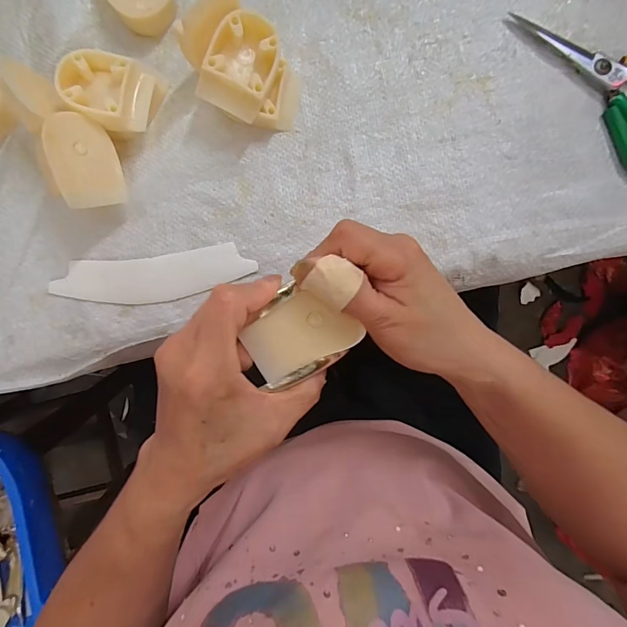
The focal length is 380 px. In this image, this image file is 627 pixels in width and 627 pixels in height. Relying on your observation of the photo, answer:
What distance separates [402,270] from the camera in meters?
0.194

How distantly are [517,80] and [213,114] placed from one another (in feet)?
0.767

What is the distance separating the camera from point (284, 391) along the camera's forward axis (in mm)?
210

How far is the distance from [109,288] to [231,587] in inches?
8.29

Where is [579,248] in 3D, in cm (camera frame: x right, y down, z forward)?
(19.4, -5.0, 30.5)

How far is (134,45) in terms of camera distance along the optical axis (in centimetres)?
27.3

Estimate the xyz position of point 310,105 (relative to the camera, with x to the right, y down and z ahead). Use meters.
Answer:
(-0.004, -0.163, 0.284)

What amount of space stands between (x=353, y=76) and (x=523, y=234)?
174 mm

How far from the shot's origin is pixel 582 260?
12.27 inches

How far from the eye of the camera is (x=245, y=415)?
7.68 inches

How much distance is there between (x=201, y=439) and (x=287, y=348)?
0.208 feet

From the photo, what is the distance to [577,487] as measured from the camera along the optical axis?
24.4cm

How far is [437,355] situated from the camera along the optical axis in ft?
0.676

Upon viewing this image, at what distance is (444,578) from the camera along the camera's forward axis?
205 millimetres

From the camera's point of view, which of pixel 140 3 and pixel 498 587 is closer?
pixel 498 587

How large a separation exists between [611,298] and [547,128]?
0.935 metres

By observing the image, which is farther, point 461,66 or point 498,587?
point 461,66

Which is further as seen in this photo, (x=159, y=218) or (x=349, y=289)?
(x=159, y=218)

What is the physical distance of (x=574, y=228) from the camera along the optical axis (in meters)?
0.302

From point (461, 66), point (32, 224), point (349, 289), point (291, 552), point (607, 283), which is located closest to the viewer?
point (349, 289)

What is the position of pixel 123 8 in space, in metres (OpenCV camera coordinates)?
(-0.144, -0.232, 0.254)

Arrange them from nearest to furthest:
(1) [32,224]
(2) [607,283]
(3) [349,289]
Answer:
(3) [349,289]
(1) [32,224]
(2) [607,283]

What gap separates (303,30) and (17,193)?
0.256 meters
